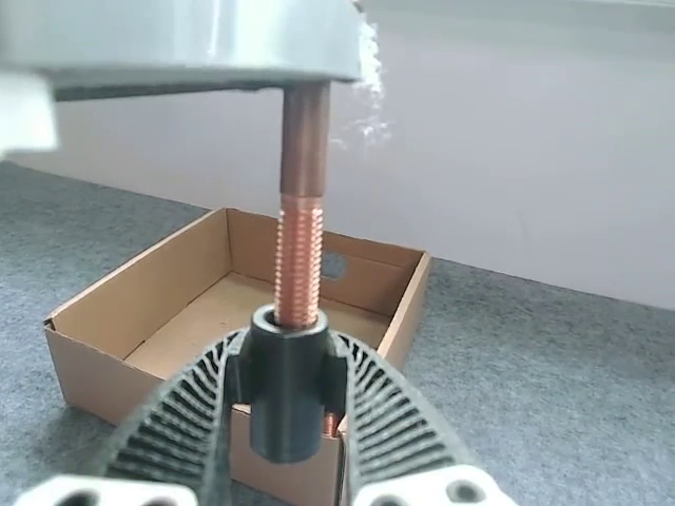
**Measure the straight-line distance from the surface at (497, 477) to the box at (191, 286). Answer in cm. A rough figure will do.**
26 centimeters

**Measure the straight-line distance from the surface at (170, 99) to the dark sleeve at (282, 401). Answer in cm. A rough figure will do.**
48 centimeters

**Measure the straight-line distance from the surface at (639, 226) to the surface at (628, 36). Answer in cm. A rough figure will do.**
15 centimeters

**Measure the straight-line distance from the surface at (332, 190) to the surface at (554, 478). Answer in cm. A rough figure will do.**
32 centimeters

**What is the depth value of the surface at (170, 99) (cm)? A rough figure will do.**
52 centimeters

